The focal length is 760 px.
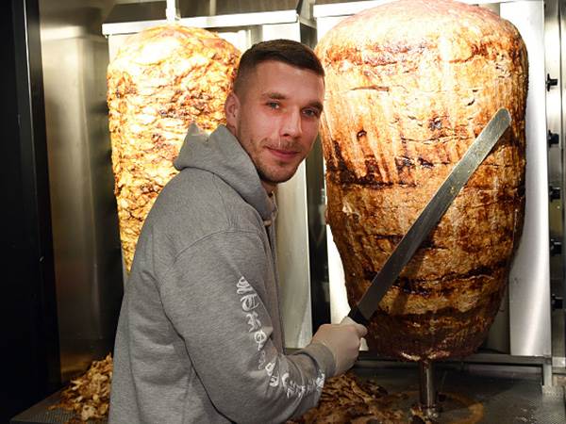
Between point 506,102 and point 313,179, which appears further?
point 313,179

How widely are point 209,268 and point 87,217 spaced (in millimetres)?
1891

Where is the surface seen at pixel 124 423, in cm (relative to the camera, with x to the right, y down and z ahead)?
(-34, 45, 160)

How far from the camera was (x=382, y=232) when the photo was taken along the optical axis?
7.54 feet

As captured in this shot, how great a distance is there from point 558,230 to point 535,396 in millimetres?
585

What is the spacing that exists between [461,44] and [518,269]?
91 centimetres

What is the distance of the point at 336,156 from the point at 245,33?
0.90m

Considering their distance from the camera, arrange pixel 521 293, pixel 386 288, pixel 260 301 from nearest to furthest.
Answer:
pixel 260 301
pixel 386 288
pixel 521 293

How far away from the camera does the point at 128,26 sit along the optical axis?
3.10 metres

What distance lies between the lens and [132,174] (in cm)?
272

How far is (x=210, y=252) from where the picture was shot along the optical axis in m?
1.40

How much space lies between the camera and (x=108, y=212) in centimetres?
330

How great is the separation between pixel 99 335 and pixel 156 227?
191cm

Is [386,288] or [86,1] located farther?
[86,1]

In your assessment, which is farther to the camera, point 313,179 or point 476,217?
point 313,179

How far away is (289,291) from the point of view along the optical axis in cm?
302

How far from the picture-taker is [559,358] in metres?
2.69

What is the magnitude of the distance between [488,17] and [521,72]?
0.19 m

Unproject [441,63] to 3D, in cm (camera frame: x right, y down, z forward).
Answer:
(46, -43, 219)

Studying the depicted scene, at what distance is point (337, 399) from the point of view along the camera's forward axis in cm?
267

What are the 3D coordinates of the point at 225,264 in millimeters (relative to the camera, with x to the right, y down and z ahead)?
(-106, 97, 1406)

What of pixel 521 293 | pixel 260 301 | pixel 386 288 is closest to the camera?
pixel 260 301

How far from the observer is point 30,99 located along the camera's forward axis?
2.78 m
